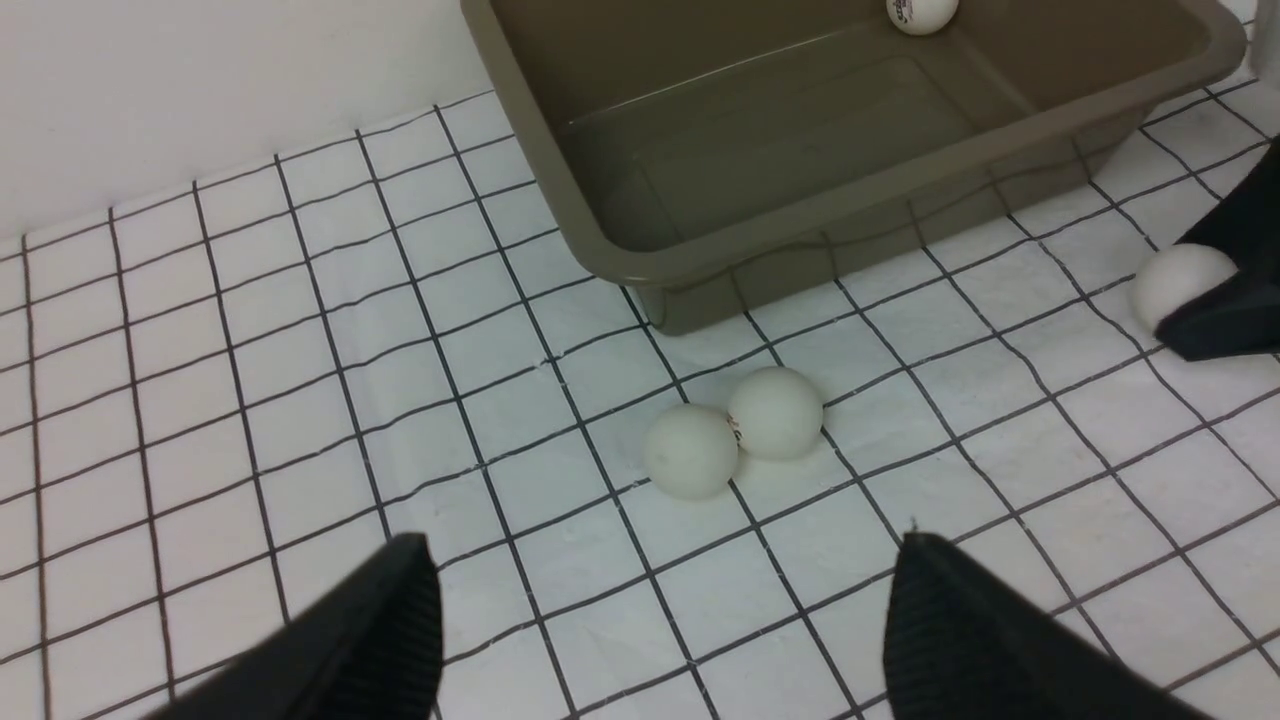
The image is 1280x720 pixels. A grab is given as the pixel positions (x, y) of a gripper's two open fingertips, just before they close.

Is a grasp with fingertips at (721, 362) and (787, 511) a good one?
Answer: No

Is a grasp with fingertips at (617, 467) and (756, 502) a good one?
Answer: Yes

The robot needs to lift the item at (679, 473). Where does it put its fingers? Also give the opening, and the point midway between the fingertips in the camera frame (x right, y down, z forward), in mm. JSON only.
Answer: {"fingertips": [[634, 482], [827, 410]], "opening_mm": 90, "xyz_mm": [38, 32, 387]}

